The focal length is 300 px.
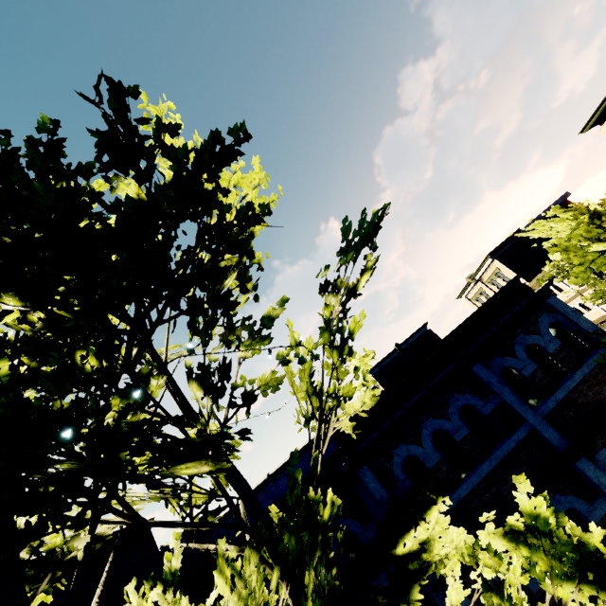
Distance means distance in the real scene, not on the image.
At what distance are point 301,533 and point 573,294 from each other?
124 ft

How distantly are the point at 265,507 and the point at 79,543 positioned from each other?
1695 centimetres

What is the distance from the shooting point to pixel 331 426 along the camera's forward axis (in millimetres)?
5516

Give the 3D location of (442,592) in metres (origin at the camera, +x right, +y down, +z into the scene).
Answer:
(2.89, 5.98, 6.27)

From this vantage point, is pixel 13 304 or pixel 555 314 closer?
pixel 13 304

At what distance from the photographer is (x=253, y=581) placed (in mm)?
3436

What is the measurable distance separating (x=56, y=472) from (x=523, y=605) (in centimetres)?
575

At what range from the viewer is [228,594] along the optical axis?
4.07 meters

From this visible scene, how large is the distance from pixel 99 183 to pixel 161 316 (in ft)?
12.7

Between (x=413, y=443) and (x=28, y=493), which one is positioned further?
(x=413, y=443)

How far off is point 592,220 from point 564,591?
591 centimetres

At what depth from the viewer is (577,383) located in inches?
299

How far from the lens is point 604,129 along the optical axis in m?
21.9

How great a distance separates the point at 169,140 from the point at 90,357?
3.68 meters

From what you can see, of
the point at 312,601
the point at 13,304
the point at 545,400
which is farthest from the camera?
the point at 545,400

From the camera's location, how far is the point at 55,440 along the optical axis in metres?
2.63

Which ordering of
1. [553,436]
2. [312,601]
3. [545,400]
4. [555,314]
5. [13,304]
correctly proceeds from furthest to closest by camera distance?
[555,314], [545,400], [553,436], [13,304], [312,601]

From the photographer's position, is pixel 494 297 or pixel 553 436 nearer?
pixel 553 436

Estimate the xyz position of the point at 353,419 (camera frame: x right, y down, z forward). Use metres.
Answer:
(1.28, 2.95, 7.64)

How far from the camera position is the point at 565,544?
10.9ft

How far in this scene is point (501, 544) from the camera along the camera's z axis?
180 inches

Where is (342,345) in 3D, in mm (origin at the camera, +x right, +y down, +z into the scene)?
(636, 682, 4902)

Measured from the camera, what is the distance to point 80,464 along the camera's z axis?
3086 millimetres
